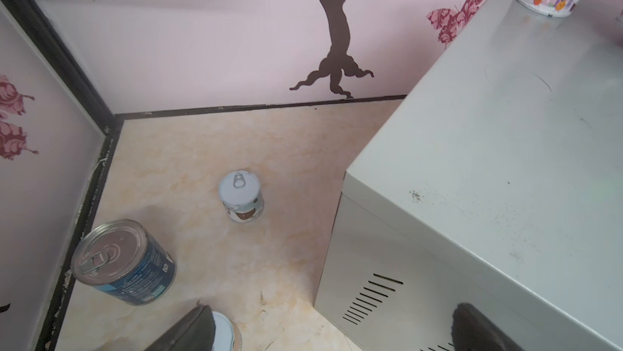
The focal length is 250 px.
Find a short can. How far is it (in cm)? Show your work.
Position in the image: (239, 189)
Edge pixels: (221, 200), (261, 192)
Span in pixels = √((261 − 221)² + (200 − 192)²) = 41 px
True span ≈ 7.1 cm
Distance = focal length × true span / span in pixels = 250 × 7.1 / 41 = 43.3 cm
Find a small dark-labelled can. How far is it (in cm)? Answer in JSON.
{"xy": [121, 261], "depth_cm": 33.3}
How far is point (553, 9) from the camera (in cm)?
33.1
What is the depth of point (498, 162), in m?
0.17
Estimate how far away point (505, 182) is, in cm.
15.7
